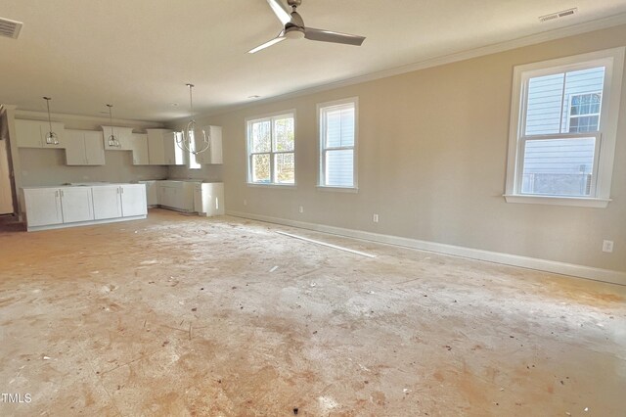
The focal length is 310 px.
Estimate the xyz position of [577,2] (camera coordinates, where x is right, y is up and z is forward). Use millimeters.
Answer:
(2353, 1831, 2760)

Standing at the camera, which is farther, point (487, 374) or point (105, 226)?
point (105, 226)

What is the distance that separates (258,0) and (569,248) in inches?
161

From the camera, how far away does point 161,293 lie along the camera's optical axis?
3.04m

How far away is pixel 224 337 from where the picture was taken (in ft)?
7.40

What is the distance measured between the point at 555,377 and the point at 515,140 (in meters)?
2.76

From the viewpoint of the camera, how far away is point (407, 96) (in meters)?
4.55

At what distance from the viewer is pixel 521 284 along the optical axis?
3.24 meters

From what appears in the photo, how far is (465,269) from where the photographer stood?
370 cm

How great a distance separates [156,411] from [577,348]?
264cm

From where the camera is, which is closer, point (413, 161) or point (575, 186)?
point (575, 186)

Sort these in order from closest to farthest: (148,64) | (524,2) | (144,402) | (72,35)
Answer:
(144,402) → (524,2) → (72,35) → (148,64)

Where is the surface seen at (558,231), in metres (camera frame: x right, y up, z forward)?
(2.77, -0.26, 3.51)

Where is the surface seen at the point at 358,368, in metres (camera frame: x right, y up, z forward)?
(0.28, -0.98, 1.90)

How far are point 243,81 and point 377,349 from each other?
15.3ft

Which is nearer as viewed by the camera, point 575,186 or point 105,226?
point 575,186

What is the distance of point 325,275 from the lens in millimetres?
3539

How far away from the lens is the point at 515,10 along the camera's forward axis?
2904 mm

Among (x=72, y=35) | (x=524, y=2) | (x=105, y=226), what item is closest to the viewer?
(x=524, y=2)

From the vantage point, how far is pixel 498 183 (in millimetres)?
3861

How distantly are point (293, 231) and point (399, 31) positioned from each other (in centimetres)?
373

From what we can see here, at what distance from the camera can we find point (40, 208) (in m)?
6.07

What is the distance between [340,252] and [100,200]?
567 cm
